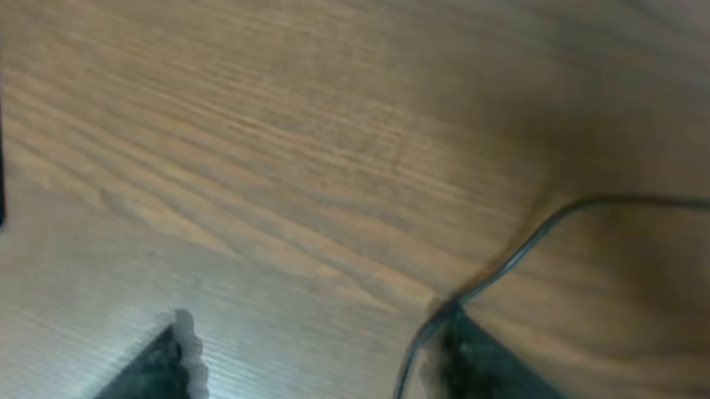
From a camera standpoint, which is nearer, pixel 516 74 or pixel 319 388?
pixel 319 388

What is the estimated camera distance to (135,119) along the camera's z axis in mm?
330

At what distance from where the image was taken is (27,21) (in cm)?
33.6

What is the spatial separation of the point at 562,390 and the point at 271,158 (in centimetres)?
22.6

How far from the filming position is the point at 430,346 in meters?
0.319

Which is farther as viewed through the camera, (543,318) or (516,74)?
(516,74)

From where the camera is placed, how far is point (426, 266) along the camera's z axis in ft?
1.070

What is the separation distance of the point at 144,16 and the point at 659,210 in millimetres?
367

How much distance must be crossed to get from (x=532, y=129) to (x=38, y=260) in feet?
1.099

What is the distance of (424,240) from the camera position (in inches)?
12.94

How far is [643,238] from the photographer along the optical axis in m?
0.337

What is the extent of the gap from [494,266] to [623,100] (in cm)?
14.1

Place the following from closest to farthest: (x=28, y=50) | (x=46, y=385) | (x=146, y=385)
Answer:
(x=146, y=385) → (x=46, y=385) → (x=28, y=50)

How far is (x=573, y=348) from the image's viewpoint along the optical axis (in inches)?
12.79

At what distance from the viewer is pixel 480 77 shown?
13.70 inches

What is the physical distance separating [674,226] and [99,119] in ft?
1.248

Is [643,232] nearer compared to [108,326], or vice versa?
[108,326]

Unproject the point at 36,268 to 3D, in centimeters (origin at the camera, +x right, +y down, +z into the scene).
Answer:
(-20.7, 4.5, 31.1)

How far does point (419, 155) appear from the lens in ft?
1.107

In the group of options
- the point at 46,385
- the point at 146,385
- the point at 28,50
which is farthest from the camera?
the point at 28,50

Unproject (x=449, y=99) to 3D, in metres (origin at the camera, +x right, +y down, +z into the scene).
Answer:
(0.062, -0.067, 0.344)

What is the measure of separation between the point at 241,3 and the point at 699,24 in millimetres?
313

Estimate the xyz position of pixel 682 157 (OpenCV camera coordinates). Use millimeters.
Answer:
(209, -28, 347)
